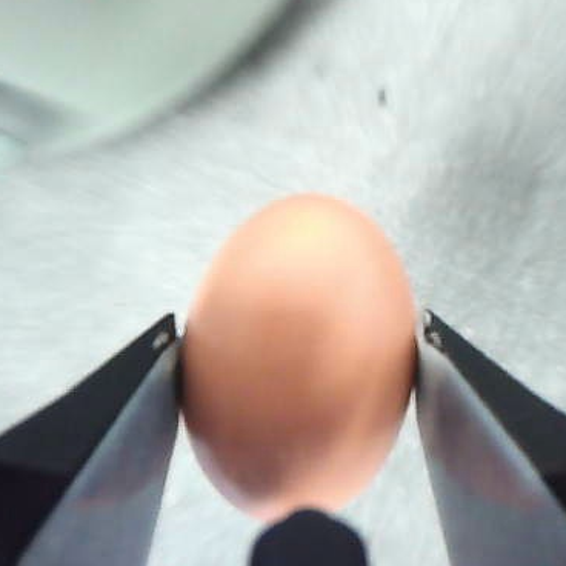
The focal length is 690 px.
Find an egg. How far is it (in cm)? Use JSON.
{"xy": [297, 352], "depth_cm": 10.5}
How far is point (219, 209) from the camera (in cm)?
25.0
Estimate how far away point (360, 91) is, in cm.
24.6
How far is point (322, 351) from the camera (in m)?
0.105
